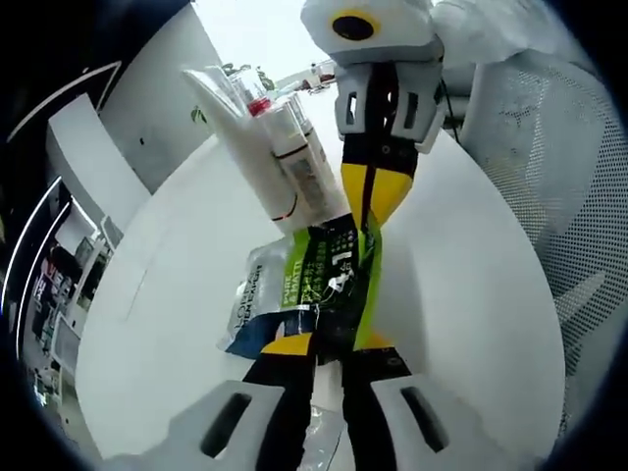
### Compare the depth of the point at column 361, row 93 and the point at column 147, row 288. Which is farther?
The point at column 147, row 288

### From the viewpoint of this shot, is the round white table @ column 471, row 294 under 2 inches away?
No

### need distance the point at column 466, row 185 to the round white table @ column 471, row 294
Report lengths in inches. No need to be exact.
~5 inches

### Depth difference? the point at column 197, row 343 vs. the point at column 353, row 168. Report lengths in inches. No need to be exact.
~1 inch

